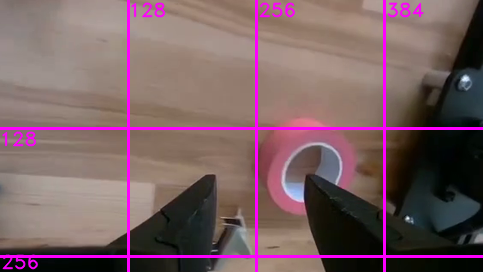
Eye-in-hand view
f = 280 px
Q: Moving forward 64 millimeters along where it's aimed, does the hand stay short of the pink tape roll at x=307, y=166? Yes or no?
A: yes
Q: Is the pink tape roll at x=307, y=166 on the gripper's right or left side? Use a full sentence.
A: Aligning the TCP with the pink tape roll at x=307, y=166 requires a shift to the right.
